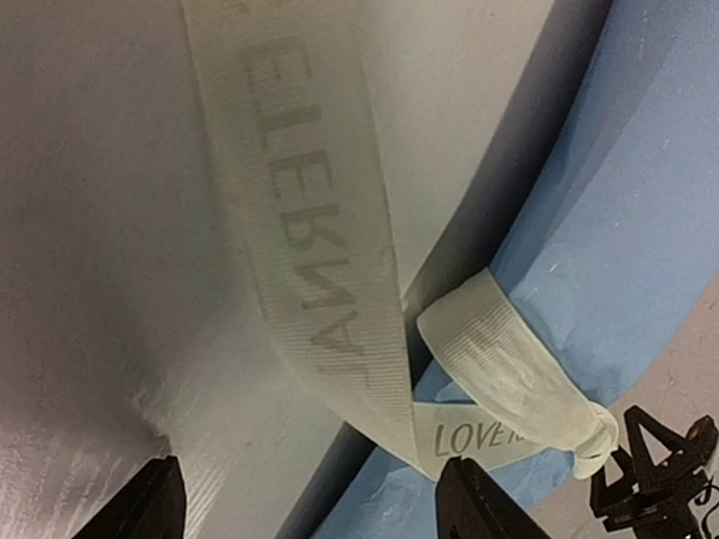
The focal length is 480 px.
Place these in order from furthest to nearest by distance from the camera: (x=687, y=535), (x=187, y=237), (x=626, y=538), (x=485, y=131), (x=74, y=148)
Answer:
(x=626, y=538)
(x=687, y=535)
(x=485, y=131)
(x=187, y=237)
(x=74, y=148)

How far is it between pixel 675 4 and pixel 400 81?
0.088 metres

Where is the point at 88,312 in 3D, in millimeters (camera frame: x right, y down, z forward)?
(-42, 7, 67)

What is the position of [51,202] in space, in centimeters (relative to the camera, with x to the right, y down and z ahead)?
(-4.1, -0.8, 5.4)

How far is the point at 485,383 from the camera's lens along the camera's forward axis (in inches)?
4.89

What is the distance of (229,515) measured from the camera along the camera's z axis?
0.133 metres

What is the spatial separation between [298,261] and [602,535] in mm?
770

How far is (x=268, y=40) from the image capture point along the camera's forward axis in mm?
63

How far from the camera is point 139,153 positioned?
60 millimetres

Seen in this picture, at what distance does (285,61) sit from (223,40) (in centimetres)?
1.0

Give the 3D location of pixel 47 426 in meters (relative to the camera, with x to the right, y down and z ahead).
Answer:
(-0.055, 0.029, 0.071)

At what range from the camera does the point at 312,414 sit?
0.131 m

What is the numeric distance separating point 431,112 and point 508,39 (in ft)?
0.101

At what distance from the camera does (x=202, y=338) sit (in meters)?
0.087

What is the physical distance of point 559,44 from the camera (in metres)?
0.122

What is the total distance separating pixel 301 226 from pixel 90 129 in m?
0.037

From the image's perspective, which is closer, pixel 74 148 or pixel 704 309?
pixel 74 148

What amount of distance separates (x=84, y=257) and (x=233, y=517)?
10.9 centimetres

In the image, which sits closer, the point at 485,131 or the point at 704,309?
the point at 485,131

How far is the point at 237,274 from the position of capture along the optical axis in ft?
0.278

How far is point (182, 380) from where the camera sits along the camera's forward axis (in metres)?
0.089

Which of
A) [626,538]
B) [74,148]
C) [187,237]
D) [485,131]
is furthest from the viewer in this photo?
[626,538]
